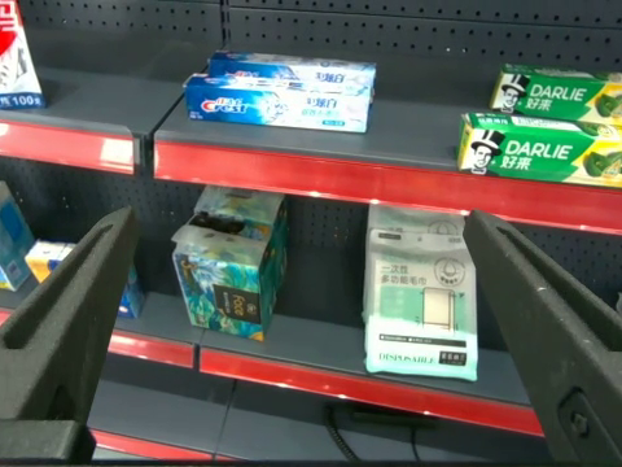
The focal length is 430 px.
* **depth of the spot at 430,53:** 63.1 cm.
* **the teal cardboard box at pixel 233,266 observed depth:** 59.4 cm.
* **true distance the teal cardboard box at pixel 233,266 to the white soft pack at pixel 417,299:** 30.8 cm.
* **sensor-to-spot at 285,97 distance:** 44.7 cm.
* **camera depth of the white soft pack at pixel 417,299:** 70.6 cm.
* **depth at the spot at 239,423:** 94.2 cm.
* **less depth (the spot at 618,177 vs the spot at 210,395):** The spot at 618,177.
* **the spot at 320,296 distance to camera:** 80.0 cm.
